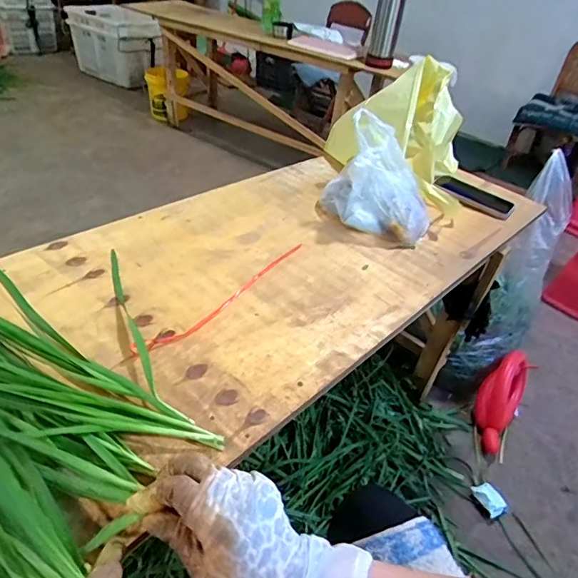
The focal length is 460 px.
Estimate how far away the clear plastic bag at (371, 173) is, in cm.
78.9
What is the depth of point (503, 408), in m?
1.211
